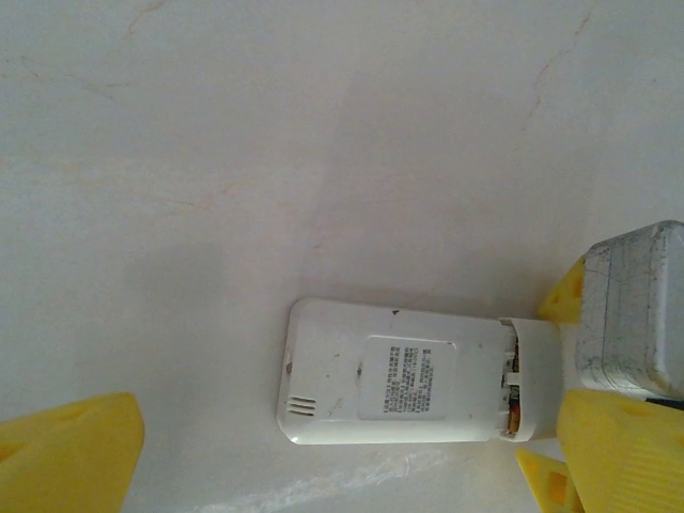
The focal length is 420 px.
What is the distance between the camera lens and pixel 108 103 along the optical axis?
0.480 feet

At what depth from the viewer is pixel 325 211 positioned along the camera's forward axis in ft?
0.570

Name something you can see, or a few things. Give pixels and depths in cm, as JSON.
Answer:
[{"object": "white remote control", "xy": [395, 374], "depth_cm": 16.2}]

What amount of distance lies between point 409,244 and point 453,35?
0.339 feet

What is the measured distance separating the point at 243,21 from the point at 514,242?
0.157m

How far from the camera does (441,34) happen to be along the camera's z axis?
0.197 m

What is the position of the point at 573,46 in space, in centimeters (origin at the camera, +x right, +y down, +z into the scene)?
(12.6, -11.5, 22.7)

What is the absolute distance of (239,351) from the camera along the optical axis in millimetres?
159

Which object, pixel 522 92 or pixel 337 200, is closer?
pixel 337 200

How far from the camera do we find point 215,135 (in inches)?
6.25

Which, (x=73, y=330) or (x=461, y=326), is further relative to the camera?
(x=461, y=326)

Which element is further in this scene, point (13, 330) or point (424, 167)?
point (424, 167)

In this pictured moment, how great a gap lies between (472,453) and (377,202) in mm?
125

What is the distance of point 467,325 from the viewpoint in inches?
7.00

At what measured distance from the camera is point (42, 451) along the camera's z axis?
2.60 inches

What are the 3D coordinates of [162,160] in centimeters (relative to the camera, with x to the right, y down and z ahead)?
(-6.5, -3.5, 15.2)

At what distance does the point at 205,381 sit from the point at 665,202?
0.274 metres

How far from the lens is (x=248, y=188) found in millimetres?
163
